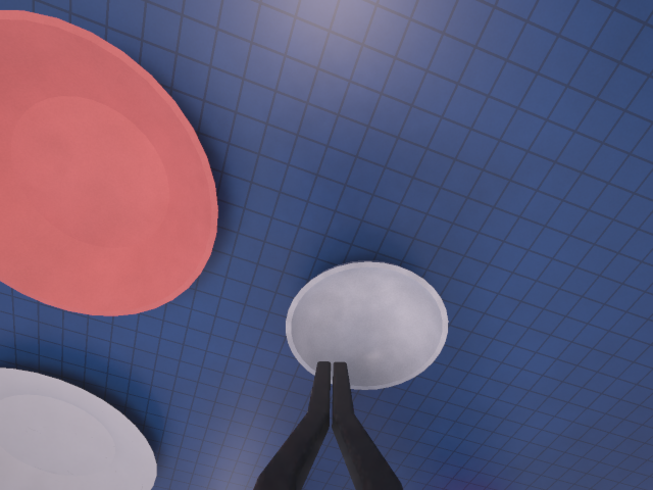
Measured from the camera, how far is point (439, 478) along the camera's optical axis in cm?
29.1

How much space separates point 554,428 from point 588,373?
0.179ft

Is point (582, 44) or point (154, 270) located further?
point (154, 270)

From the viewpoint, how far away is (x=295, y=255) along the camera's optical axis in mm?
203

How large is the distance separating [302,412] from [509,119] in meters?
0.227

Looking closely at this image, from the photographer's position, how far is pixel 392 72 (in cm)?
16.0

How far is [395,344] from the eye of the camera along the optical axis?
0.725 feet

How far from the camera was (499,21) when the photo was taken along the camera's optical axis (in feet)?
0.493

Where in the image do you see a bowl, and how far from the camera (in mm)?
(367, 323), 218 mm

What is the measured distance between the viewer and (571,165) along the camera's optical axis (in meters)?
0.176

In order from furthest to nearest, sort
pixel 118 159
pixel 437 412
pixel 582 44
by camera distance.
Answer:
1. pixel 437 412
2. pixel 118 159
3. pixel 582 44

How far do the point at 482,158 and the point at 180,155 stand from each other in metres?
0.144

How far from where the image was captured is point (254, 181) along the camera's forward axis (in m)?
0.185

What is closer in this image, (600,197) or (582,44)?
(582,44)

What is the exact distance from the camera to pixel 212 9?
0.152m

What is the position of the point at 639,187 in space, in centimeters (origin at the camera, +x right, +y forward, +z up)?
(15.5, 17.9, 2.9)

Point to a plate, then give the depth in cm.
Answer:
(95, 175), 18.2 cm

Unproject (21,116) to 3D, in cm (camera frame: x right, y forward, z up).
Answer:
(-14.4, 17.0, 6.0)

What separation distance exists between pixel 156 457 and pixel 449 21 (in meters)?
0.354
